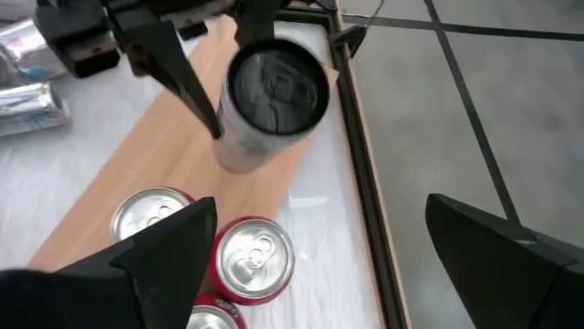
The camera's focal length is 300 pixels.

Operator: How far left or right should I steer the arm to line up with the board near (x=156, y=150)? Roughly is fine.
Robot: Left by 7 inches
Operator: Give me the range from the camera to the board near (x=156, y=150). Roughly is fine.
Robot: 13 inches
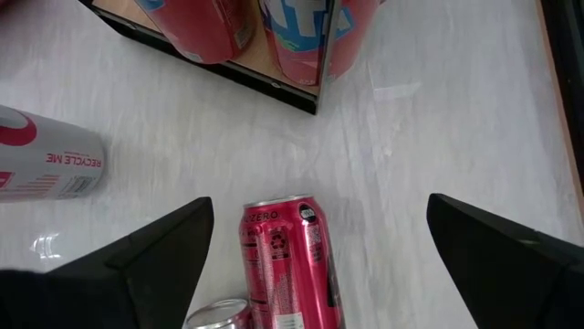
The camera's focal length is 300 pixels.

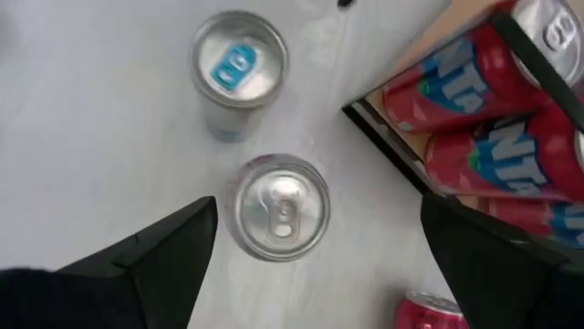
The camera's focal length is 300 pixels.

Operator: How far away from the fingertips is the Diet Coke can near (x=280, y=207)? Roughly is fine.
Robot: 2 inches
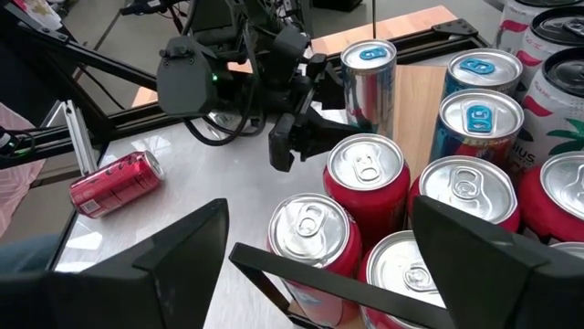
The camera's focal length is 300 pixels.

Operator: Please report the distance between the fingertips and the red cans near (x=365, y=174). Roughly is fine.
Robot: 4 inches
